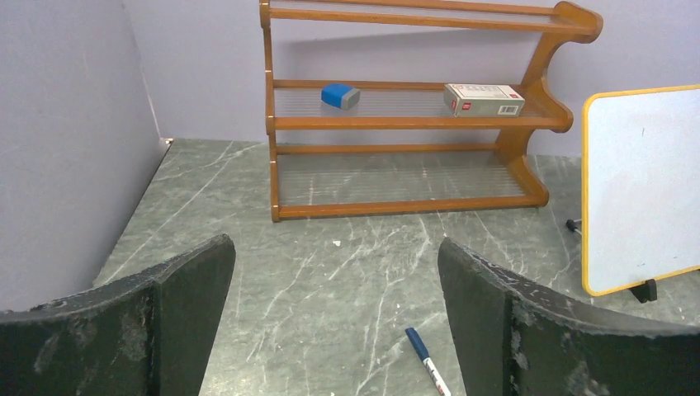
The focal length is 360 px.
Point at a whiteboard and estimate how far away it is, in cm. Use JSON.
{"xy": [640, 165], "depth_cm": 48.8}
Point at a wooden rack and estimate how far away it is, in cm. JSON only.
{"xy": [565, 22], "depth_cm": 55.5}
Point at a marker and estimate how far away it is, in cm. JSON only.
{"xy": [412, 333], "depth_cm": 44.5}
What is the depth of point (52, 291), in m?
0.416
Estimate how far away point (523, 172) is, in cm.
69.2
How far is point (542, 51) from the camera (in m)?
0.619
